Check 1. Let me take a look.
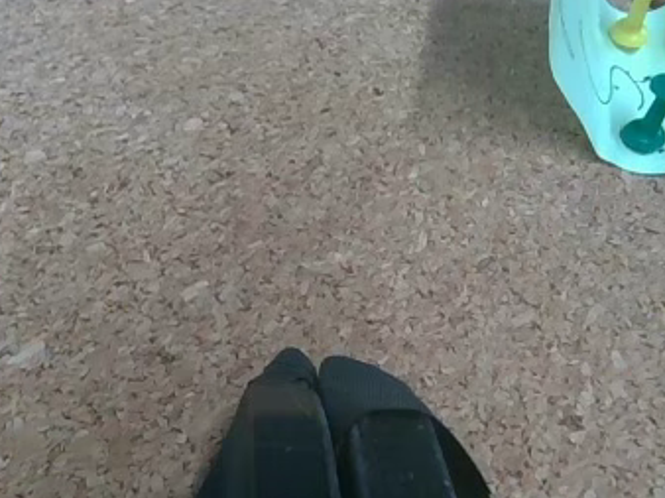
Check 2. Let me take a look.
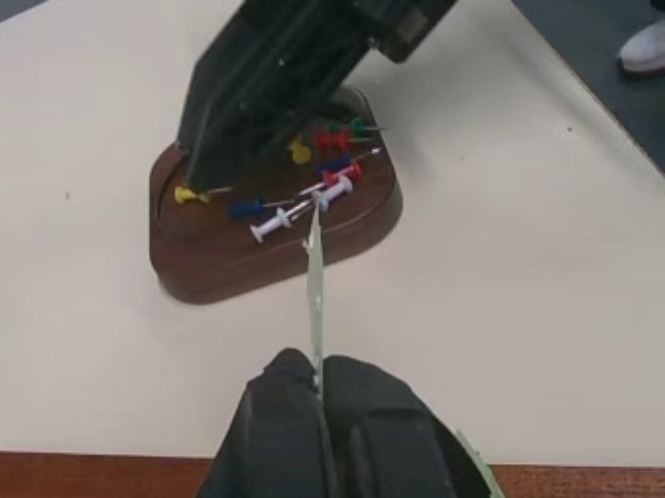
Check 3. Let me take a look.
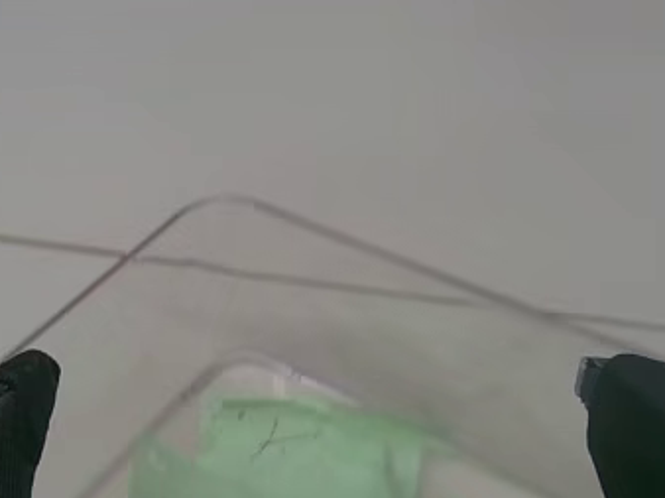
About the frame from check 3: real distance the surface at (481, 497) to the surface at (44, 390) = 5 inches
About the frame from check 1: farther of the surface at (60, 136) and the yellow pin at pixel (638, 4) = the yellow pin at pixel (638, 4)
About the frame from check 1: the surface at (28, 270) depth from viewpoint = 4 inches
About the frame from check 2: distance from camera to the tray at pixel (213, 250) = 10 inches
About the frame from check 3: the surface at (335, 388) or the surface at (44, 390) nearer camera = the surface at (44, 390)
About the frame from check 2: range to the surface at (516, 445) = 7 inches
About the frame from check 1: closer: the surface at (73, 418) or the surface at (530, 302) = the surface at (73, 418)
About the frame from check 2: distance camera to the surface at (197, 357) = 9 inches
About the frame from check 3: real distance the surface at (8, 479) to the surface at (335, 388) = 6 inches
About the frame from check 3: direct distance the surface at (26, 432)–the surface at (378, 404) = 5 inches
